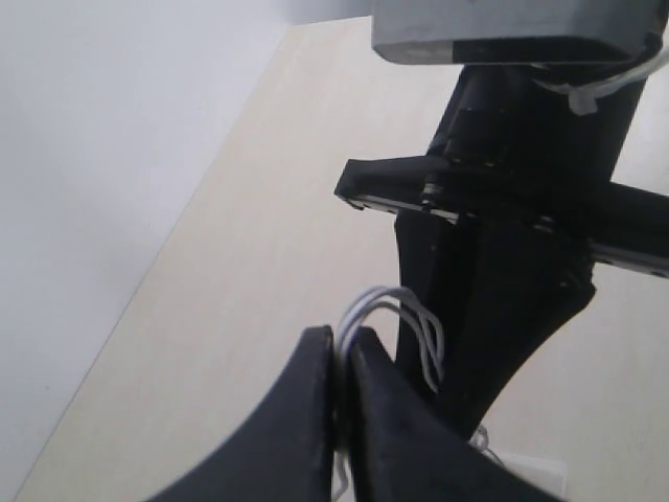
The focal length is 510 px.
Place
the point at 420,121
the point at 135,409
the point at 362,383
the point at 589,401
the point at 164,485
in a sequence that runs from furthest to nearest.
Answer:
the point at 420,121, the point at 135,409, the point at 164,485, the point at 589,401, the point at 362,383

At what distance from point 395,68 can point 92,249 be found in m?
0.547

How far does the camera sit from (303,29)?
1050 mm

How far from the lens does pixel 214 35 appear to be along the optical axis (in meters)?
0.864

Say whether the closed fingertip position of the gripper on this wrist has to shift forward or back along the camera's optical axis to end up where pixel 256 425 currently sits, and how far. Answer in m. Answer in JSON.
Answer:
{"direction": "back", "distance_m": 0.042}

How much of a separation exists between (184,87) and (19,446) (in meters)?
0.534

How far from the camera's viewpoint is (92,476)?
23.38 inches

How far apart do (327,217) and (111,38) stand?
1.208ft

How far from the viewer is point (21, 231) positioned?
59.1 centimetres

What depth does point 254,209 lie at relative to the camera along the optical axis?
0.774 m

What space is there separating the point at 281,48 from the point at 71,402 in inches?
28.62

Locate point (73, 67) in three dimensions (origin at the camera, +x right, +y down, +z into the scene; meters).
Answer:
(-0.316, -0.196, 0.635)

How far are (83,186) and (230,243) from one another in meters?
0.204

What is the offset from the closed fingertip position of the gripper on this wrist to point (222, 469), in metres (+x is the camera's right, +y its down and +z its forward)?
(-0.016, -0.001, -0.054)

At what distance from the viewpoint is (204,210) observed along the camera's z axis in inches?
31.97

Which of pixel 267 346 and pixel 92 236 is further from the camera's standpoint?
pixel 92 236

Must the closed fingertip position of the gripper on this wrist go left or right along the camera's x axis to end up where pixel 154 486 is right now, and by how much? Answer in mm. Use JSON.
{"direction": "left", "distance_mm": 194}

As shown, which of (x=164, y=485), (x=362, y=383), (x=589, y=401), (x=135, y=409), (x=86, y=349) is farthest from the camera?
(x=86, y=349)

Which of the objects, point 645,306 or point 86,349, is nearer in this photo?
point 645,306

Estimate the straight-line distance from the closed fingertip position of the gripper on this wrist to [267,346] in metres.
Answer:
0.518

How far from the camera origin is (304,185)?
2.523 ft

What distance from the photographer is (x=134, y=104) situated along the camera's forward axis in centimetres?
72.3

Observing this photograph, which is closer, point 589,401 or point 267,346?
point 589,401

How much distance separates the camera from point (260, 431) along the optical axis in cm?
7.5

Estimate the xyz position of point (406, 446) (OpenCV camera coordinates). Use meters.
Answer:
(0.010, 0.030, 0.070)

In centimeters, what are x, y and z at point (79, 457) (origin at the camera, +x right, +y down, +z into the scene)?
(-29.9, 27.2, 61.5)

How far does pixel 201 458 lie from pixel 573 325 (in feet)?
1.356
